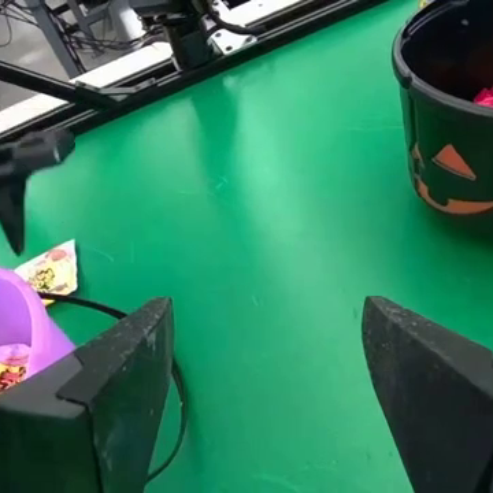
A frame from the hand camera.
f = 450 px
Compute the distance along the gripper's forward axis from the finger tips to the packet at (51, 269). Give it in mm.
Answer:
approx. 319 millimeters
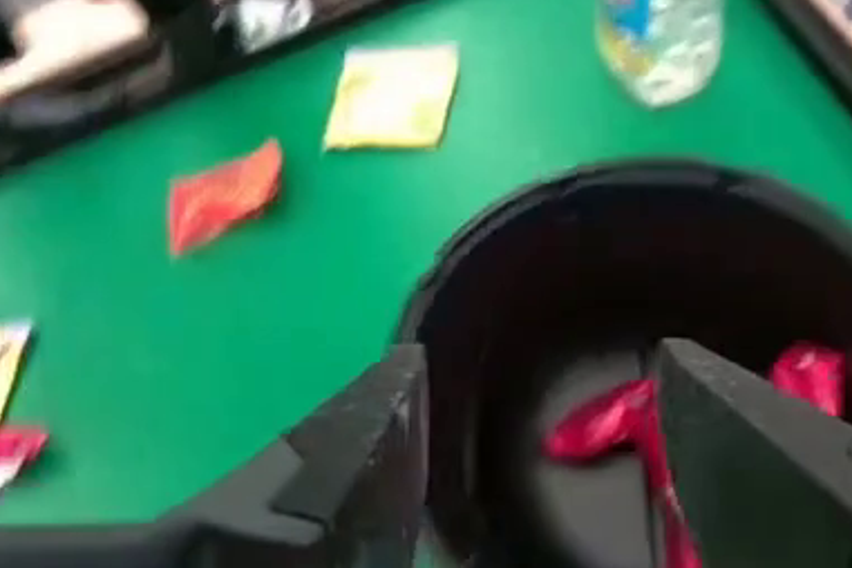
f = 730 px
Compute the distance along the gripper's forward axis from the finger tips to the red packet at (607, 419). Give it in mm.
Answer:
approx. 186 millimeters
